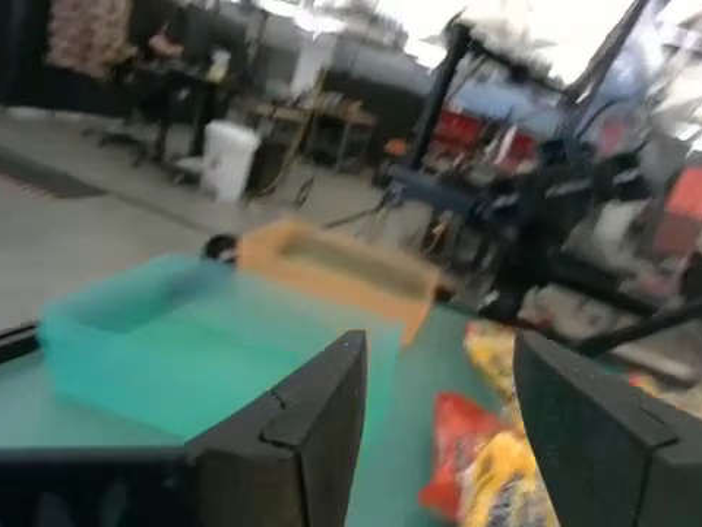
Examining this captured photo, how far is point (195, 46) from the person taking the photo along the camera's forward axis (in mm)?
4050

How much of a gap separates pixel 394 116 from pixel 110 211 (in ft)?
9.232

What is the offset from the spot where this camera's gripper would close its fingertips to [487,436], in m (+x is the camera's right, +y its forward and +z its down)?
(0.089, 0.262, 0.119)

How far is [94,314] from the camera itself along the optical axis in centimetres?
40.8

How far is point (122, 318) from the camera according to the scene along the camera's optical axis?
0.447 meters

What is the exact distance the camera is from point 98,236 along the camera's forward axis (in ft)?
9.165

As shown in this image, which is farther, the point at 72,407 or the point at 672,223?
the point at 672,223

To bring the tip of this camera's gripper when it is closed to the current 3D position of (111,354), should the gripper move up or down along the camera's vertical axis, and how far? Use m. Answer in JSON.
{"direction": "down", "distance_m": 0.043}

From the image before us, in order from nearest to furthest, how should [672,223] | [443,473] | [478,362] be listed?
[443,473] < [478,362] < [672,223]

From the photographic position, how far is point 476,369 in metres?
0.560

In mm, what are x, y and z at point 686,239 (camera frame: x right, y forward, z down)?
(2257, 2959, -164)

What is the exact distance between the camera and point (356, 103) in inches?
189.08

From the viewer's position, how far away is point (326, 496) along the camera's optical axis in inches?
2.86

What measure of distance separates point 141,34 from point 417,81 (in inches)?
97.87

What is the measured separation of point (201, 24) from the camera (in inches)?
157.33

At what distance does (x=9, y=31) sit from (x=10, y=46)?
0.368 ft

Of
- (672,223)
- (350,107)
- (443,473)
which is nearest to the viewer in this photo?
(443,473)

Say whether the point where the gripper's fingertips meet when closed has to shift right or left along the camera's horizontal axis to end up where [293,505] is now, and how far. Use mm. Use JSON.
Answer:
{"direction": "left", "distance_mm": 28}

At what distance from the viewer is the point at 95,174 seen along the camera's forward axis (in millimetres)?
3766

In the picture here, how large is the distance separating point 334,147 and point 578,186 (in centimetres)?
459.3

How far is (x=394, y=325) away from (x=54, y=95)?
17.269ft

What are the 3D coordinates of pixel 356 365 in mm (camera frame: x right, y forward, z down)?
(1, 88, 19)

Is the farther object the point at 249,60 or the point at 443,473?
the point at 249,60

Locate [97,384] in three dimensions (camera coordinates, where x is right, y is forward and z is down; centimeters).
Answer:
(-18.0, 35.5, 8.6)

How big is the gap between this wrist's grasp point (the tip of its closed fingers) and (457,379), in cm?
44.6

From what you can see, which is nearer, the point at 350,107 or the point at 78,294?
the point at 78,294

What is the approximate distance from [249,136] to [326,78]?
4.508 ft
